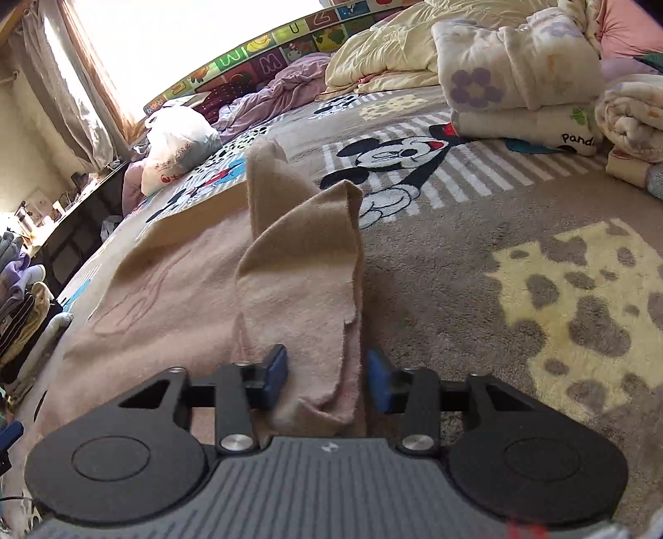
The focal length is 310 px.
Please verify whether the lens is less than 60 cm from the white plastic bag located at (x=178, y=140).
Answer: No.
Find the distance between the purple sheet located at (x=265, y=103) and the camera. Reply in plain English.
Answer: The camera sees the purple sheet located at (x=265, y=103) at a depth of 107.0 cm.
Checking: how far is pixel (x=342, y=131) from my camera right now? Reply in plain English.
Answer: The camera is separated from pixel (x=342, y=131) by 53.2 cm.
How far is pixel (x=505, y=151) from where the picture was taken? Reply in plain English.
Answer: In this image, the depth of pixel (x=505, y=151) is roughly 28.0 cm.
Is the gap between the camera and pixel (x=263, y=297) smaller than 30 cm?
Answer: Yes.
